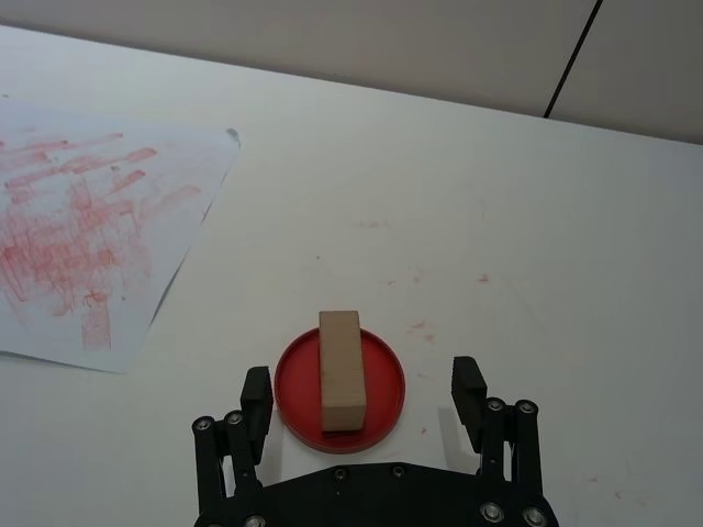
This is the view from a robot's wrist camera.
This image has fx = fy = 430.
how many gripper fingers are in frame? two
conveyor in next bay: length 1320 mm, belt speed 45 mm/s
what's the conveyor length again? 1320 mm
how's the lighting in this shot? a bit dim, but clear enough
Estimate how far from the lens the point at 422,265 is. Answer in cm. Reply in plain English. Close to 27.2 cm.
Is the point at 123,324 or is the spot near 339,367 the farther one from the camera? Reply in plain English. My answer is the point at 123,324.
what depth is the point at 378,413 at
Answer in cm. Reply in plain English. It's 20.4 cm away.
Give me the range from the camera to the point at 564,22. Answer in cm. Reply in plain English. 34.2 cm, roughly.
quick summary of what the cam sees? A black gripper is open over a white table, with a tan block on a round red dish between its fingers and a red-marked sheet of paper off to the left.
